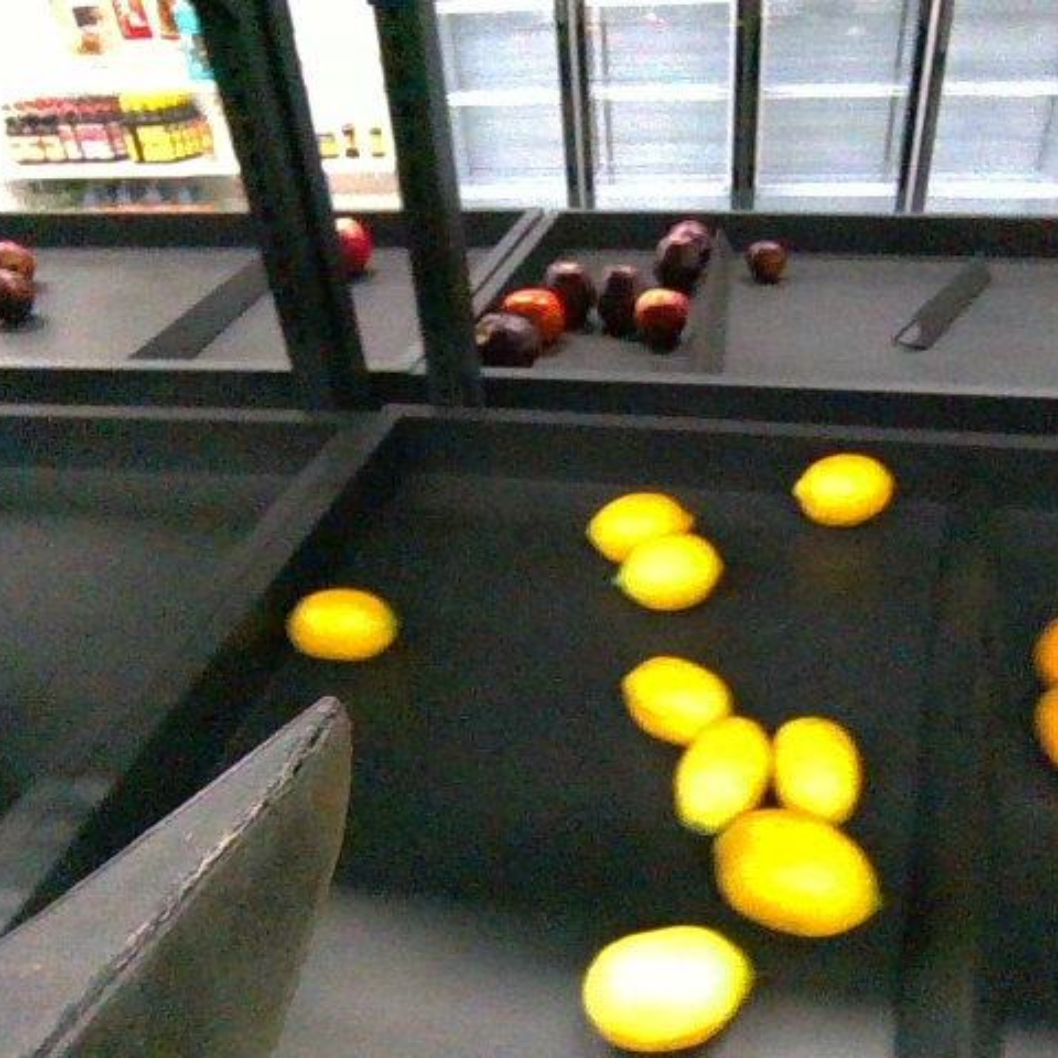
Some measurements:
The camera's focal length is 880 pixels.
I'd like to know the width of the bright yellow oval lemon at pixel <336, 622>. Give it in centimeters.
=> Approximately 5.9 cm.
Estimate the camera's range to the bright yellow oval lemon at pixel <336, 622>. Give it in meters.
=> Estimated at 0.708 m.
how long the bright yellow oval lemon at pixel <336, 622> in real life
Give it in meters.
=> Estimated 0.086 m.
